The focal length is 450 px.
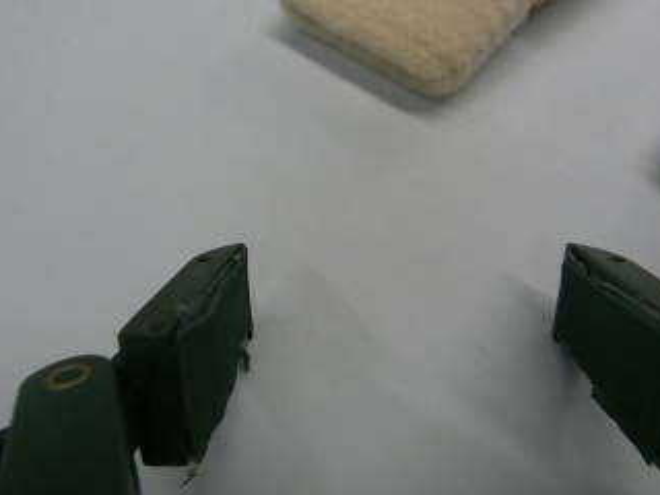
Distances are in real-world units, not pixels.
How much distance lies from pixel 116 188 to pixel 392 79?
91mm

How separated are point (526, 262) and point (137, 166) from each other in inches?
4.43

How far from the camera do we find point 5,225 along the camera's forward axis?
0.128 meters

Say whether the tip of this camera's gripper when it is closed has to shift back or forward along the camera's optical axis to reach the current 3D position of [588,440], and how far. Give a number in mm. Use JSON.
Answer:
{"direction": "back", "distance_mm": 21}

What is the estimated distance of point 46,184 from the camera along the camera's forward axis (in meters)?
0.134

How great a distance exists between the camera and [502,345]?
0.102 metres

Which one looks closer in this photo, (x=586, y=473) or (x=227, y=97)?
(x=586, y=473)

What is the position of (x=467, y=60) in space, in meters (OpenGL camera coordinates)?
(0.040, 0.054, -0.126)

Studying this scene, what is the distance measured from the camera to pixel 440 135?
13.3 centimetres

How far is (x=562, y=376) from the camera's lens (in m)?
0.097

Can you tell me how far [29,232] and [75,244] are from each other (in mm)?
14

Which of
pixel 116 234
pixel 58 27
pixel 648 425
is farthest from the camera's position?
pixel 58 27

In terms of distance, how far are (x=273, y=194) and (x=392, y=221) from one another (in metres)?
0.034

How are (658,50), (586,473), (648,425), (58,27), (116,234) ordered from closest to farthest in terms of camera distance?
(648,425) → (586,473) → (116,234) → (658,50) → (58,27)

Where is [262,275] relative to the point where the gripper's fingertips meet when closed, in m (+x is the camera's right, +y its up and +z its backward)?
(-0.035, -0.001, -0.004)

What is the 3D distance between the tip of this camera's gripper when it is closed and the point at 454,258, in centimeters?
1.5

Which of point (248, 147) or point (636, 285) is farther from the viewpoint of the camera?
point (248, 147)

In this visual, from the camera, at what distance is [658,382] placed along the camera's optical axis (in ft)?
0.197

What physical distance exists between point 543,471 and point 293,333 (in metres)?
0.061

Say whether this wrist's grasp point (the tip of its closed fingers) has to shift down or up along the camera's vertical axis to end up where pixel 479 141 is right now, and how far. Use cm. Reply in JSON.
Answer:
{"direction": "up", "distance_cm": 3.8}

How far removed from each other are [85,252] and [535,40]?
158 mm

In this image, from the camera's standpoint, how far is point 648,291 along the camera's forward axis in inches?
2.60

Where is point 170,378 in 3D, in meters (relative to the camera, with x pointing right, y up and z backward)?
(-0.022, -0.018, -0.064)

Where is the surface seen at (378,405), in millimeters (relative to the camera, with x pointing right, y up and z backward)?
(11, -35, -98)

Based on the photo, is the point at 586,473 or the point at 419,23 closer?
the point at 586,473

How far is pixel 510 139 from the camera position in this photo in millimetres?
131

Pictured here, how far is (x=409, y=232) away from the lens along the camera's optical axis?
118mm
